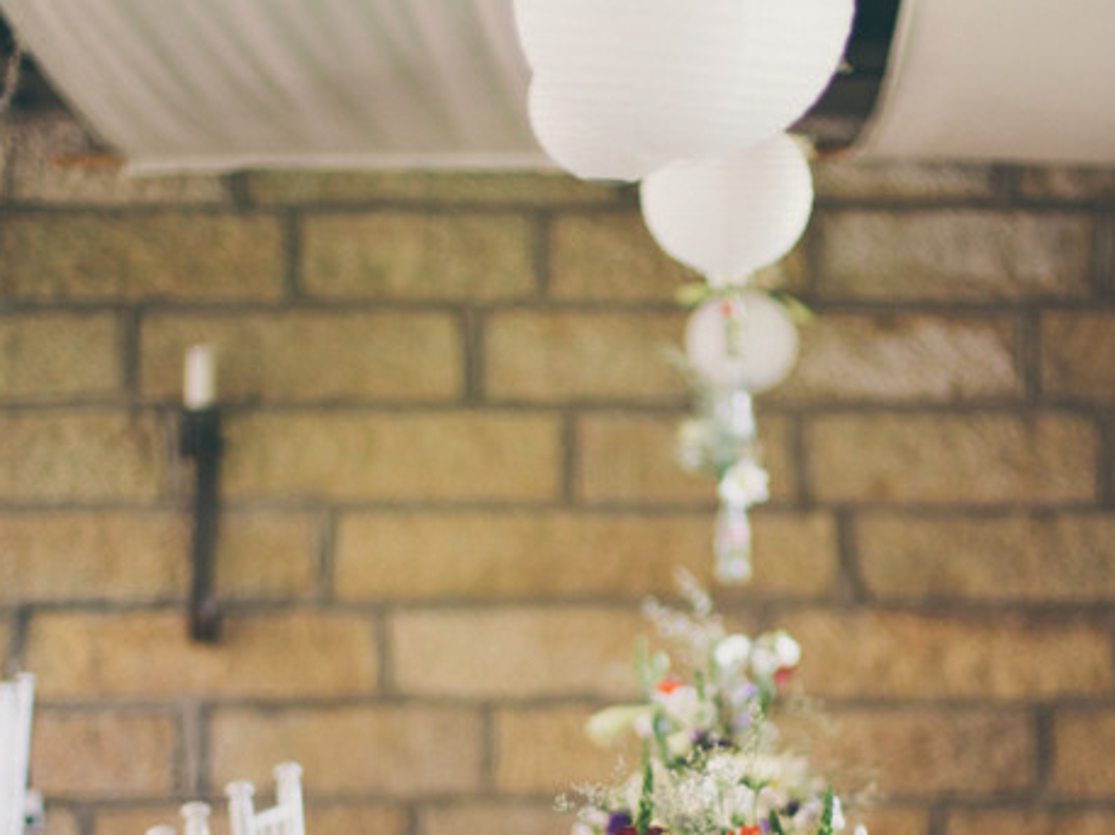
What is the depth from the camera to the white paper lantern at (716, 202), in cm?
439.5
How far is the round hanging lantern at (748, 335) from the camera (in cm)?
653.1
